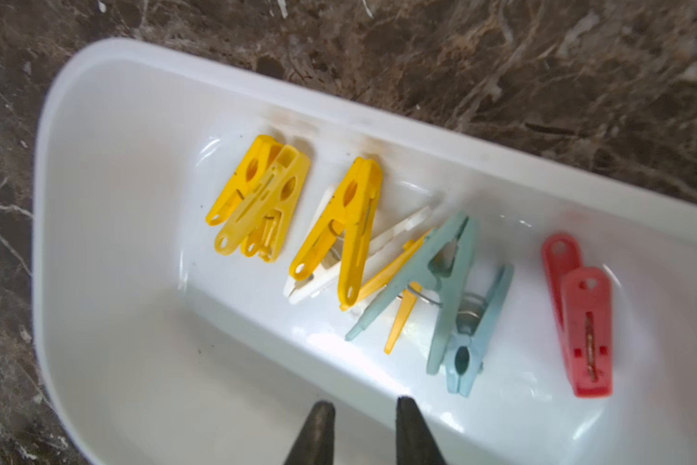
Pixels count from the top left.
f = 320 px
If I drag the red clothespin @ (578, 285) straight away from the yellow clothespin @ (266, 203), which way does it move in the image, left or right?

right

Relative to the red clothespin @ (578, 285), does the gripper go toward or away from it when sliding slightly left in the camera's view?

away from

Should a hand pushing the yellow clothespin @ (266, 203) toward the gripper rest on its left side, camera's view?

yes

